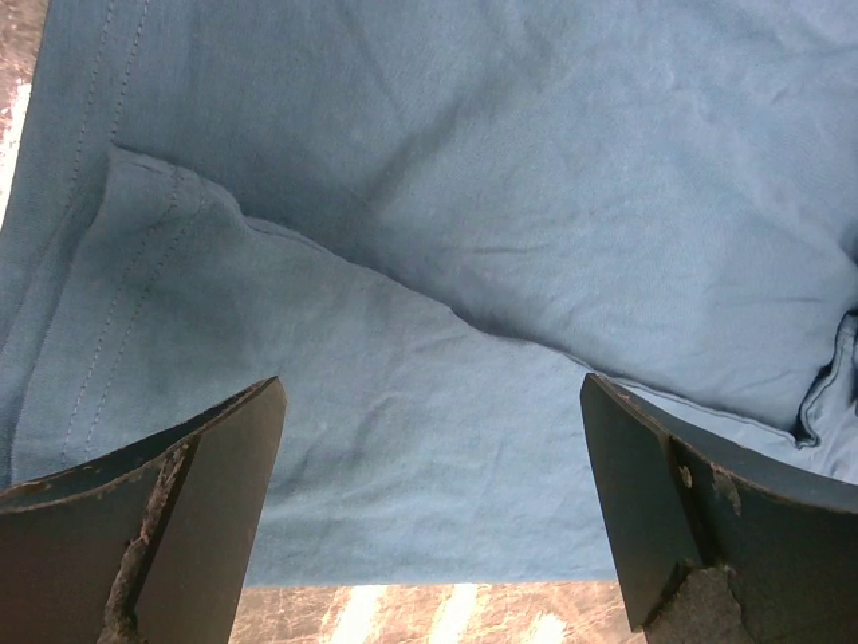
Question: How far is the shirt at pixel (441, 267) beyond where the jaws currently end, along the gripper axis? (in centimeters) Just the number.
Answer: 5.5

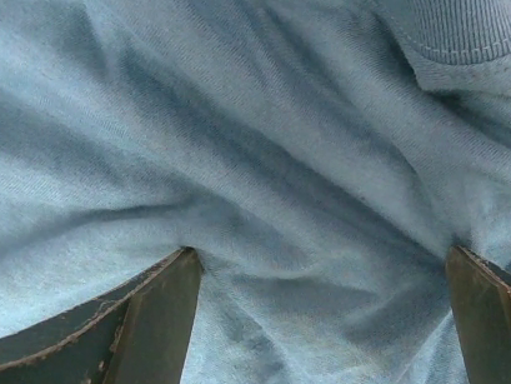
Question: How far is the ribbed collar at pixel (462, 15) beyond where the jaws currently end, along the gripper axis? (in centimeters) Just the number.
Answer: 1.8

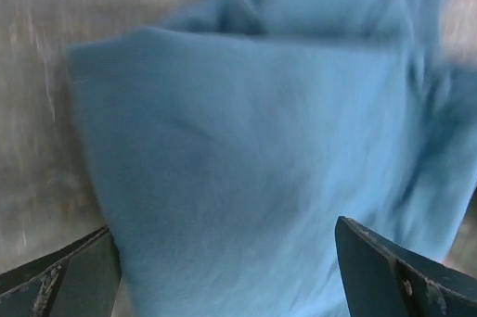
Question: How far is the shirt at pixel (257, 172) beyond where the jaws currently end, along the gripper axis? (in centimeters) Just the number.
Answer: 2.2

